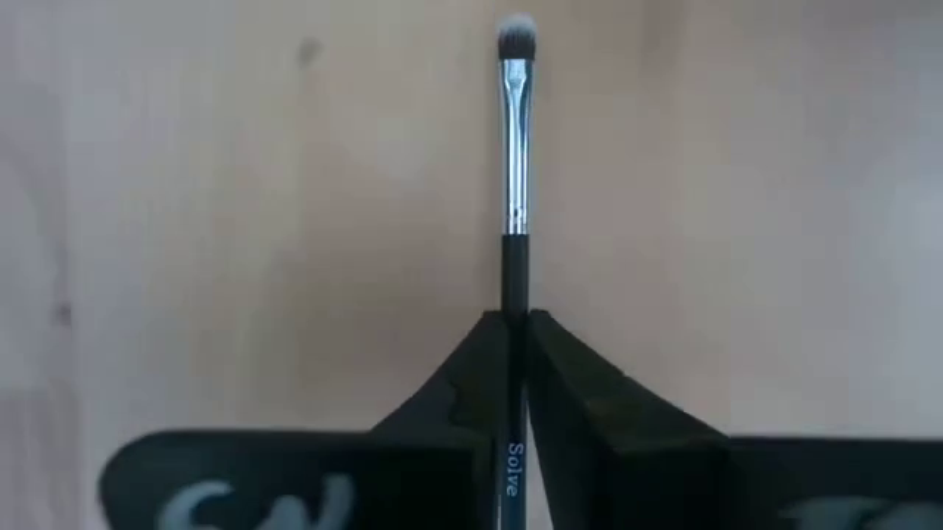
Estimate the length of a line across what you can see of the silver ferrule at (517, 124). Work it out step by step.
Actual span: about 4.2 cm
Edge pixels: (517, 59), (517, 233)
Span in the image = 233 - 59 = 174 px
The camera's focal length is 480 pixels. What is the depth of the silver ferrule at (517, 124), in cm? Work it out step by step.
Distance from the camera = focal length * actual span / span in the image = 480 * 4.2 / 174 = 11.6 cm
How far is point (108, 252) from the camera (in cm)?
10.4
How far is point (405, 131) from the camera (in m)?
0.12
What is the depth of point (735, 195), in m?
0.14
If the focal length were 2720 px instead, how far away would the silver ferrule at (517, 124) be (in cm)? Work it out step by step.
Distance from the camera = focal length * actual span / span in the image = 2720 * 4.2 / 174 = 65.7 cm
